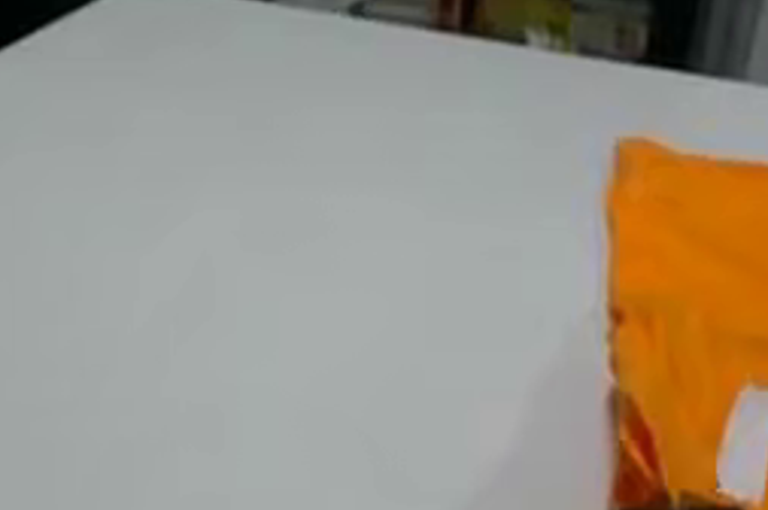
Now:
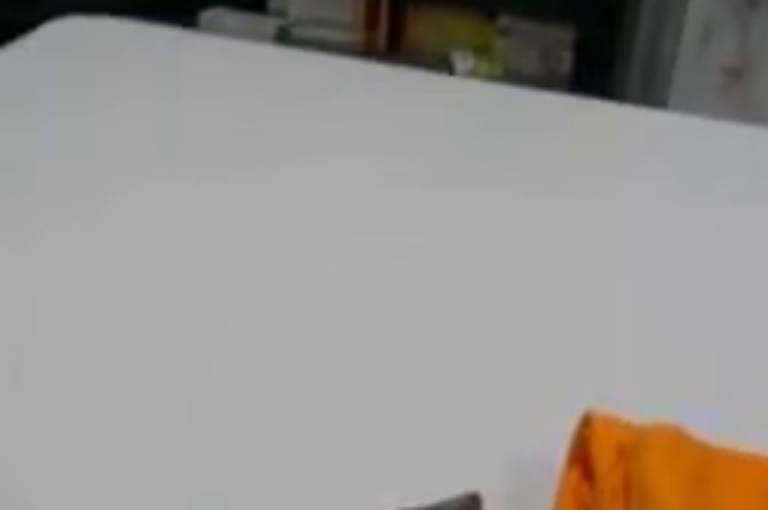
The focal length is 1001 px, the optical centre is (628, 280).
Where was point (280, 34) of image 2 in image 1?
[353, 9]
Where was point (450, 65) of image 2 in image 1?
[524, 39]
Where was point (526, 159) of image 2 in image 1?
[599, 131]
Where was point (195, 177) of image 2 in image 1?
[253, 148]
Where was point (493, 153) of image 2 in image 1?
[564, 124]
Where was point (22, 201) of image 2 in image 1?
[75, 172]
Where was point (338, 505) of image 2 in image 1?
[388, 504]
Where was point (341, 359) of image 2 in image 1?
[397, 342]
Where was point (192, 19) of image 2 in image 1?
out of view
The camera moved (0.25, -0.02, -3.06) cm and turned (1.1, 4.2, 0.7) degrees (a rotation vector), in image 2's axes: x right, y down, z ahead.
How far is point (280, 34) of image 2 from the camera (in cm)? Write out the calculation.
Match in image 1: (353, 9)
Lens distortion: small
Corrected for the turn = (353, 9) rotated by (-1.1, -4.2, -0.7) degrees = (271, 27)
Disparity in x = 271 - 280 = -9 px, too small to triangulate
Estimated depth ~ 171.9 cm
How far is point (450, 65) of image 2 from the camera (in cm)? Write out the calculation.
Match in image 1: (524, 39)
Lens distortion: small
Corrected for the turn = (524, 39) rotated by (-1.1, -4.2, -0.7) degrees = (447, 59)
Disparity in y = 59 - 65 = -6 px, too small to triangulate
Estimated depth ~ 176.0 cm
